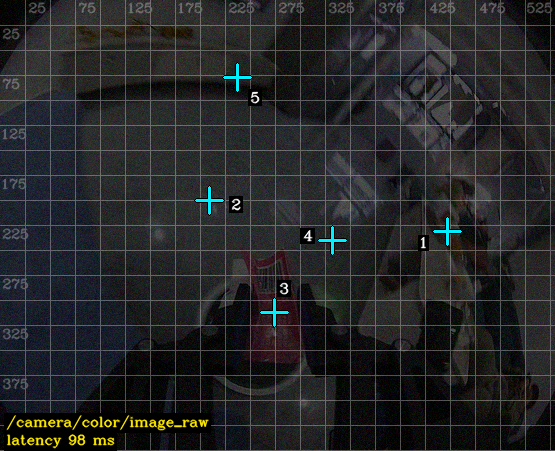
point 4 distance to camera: 44.9 inches.
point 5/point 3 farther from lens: Point 5.
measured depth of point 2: 33.6 inches.
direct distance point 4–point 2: 26.7 inches.
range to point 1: 36.9 inches.
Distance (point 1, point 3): 51.4 inches.
